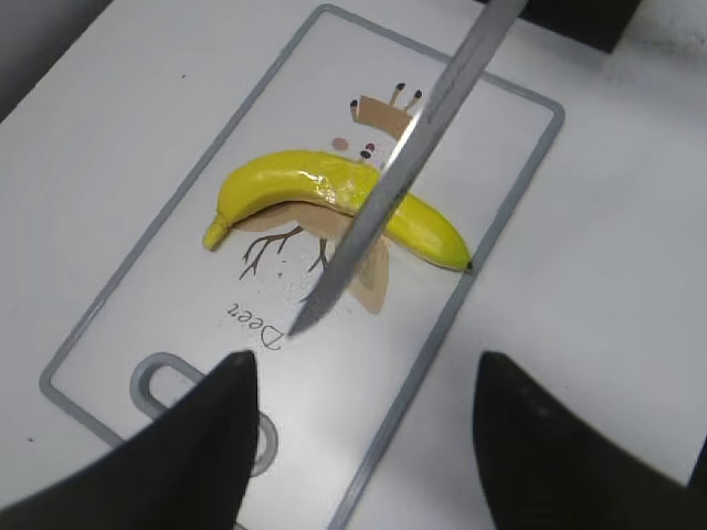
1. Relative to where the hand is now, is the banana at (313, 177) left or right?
Left.
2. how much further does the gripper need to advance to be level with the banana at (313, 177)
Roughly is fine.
Approx. 0.26 m.
